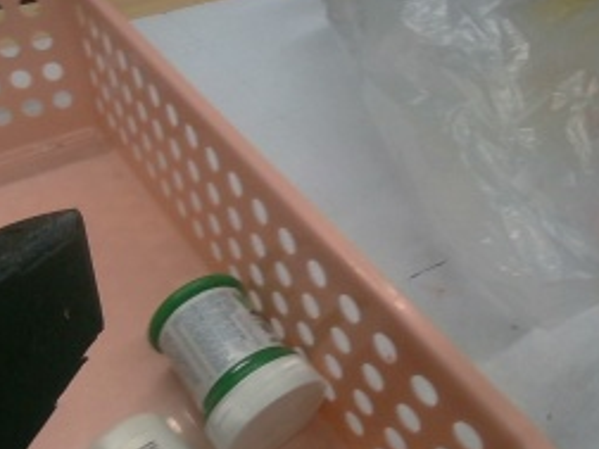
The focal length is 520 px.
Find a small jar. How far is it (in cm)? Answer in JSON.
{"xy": [253, 383], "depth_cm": 15.5}
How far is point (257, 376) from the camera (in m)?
0.157
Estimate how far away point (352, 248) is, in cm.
14.0
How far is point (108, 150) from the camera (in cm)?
27.1
